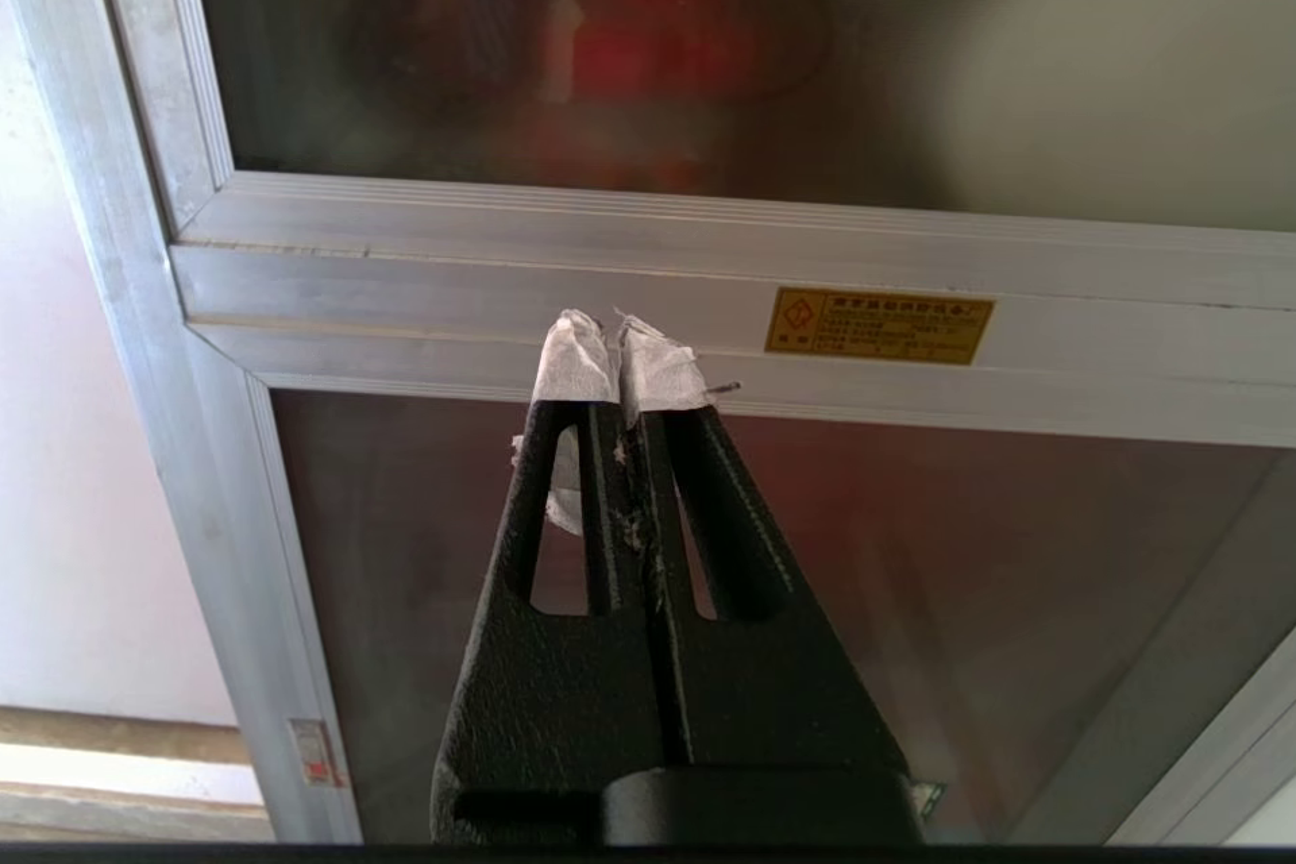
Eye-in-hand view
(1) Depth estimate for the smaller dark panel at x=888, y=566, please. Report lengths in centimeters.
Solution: about 46.5 cm
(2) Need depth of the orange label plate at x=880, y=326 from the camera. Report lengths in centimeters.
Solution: about 36.9 cm
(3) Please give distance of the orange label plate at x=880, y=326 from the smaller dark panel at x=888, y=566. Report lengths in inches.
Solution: about 6.3 in
